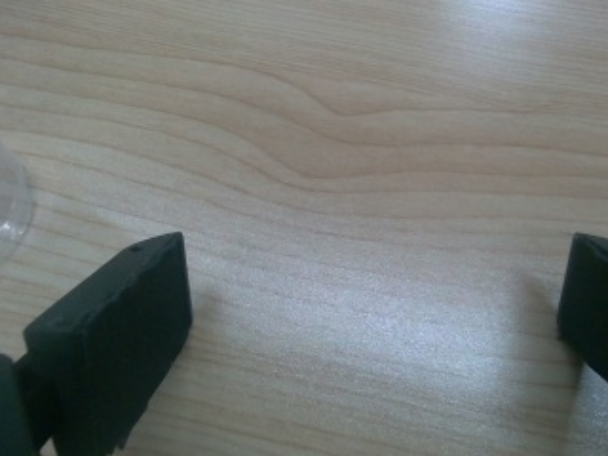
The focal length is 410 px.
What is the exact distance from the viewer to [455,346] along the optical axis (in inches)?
3.70

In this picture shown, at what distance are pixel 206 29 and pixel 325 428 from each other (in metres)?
0.136

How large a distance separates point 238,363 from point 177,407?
0.016m

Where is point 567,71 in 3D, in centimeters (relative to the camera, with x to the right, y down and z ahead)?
(8.7, -5.2, 13.0)

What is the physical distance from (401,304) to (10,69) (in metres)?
0.151

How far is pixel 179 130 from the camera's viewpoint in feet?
0.426

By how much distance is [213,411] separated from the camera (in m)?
0.092

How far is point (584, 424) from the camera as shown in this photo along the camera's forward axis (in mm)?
84

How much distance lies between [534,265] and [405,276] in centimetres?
3.4

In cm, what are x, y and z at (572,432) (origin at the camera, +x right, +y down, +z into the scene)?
(5.8, 4.4, 8.4)

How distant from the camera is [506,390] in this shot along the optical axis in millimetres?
89

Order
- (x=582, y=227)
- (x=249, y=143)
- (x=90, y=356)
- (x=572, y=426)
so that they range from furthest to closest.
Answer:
(x=249, y=143) > (x=582, y=227) > (x=572, y=426) > (x=90, y=356)

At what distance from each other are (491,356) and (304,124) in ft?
0.272

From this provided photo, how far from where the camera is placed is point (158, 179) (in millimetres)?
122

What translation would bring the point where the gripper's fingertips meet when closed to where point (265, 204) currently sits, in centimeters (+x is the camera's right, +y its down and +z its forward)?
(-2.9, -1.5, 0.4)

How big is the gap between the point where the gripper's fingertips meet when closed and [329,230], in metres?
0.013

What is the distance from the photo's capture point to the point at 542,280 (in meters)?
0.099

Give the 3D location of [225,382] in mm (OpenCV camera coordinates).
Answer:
(-18, 35, 95)

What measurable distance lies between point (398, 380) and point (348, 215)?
4.4 cm

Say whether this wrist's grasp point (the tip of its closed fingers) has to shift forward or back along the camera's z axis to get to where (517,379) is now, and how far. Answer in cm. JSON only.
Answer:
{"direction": "back", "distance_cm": 2.2}

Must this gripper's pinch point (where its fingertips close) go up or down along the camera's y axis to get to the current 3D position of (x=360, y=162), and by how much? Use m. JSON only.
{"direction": "up", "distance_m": 0.028}

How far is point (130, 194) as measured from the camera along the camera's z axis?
120 millimetres

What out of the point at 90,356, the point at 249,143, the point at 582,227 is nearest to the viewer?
the point at 90,356

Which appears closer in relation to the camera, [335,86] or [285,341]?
[285,341]

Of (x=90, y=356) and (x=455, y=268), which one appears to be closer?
(x=90, y=356)

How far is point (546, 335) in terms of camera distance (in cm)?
9.3

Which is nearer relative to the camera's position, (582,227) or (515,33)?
(582,227)
